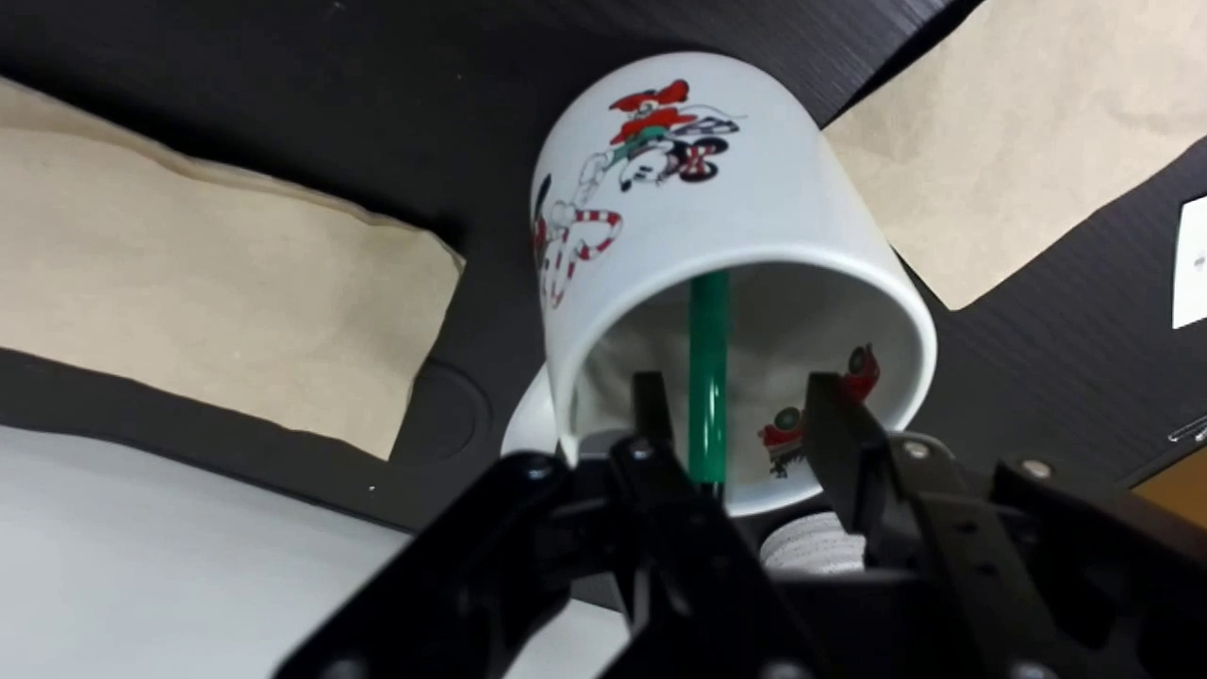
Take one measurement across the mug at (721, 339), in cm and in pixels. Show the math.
Actual size ≈ 12.9 cm
Edges: (575, 101), (814, 492)
Size in the image = √((814 - 575)² + (492 - 101)²) = 458 px
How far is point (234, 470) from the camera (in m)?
0.292
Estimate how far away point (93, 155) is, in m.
0.201
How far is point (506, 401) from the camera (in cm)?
28.6
